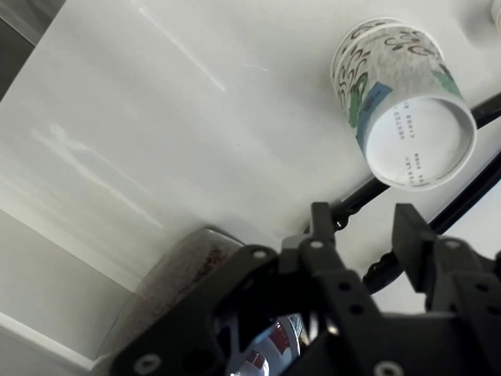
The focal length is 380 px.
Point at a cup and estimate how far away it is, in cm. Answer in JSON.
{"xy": [412, 121], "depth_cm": 21.6}
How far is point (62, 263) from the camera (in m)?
0.460
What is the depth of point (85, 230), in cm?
45.1
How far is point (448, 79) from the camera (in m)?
0.223
